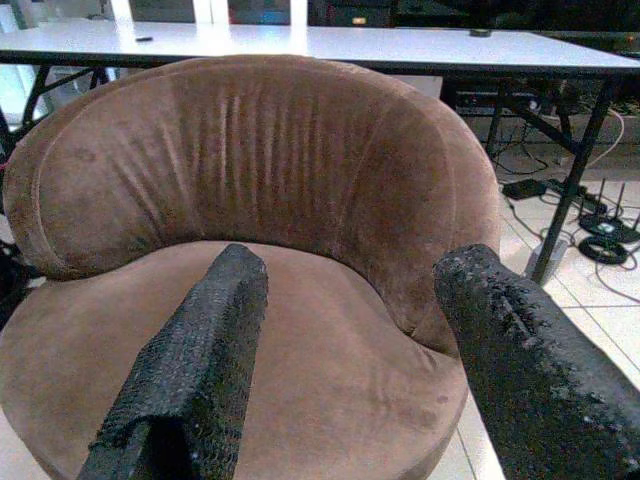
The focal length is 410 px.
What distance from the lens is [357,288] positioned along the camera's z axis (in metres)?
0.777

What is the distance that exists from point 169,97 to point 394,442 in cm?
74.1

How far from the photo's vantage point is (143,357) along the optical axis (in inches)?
2.62

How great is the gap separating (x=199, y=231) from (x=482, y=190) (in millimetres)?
583

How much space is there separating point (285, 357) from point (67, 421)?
0.294 metres

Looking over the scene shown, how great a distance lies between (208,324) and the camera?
70 mm

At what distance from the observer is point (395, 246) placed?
2.218 feet

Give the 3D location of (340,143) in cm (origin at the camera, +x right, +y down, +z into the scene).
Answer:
(3.8, -18.1, 78.3)

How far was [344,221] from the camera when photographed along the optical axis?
806mm

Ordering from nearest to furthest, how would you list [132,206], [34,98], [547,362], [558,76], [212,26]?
[547,362] → [132,206] → [558,76] → [34,98] → [212,26]

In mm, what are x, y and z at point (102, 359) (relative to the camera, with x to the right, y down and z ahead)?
(-317, 177, 589)

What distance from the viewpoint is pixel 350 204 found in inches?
30.97

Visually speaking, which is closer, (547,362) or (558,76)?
(547,362)

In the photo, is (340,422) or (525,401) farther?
(340,422)

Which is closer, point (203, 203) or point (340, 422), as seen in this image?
point (340, 422)

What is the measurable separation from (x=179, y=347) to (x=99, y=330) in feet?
2.183

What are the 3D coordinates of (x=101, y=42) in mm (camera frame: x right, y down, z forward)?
(-577, -513, 1065)

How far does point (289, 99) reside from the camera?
32.12 inches

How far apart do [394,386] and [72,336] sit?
0.497 m

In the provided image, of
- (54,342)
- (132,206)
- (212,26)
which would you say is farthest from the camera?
(212,26)

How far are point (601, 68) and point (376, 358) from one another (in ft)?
2.869

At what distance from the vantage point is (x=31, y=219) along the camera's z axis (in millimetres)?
693

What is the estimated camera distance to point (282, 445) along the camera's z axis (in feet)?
1.667
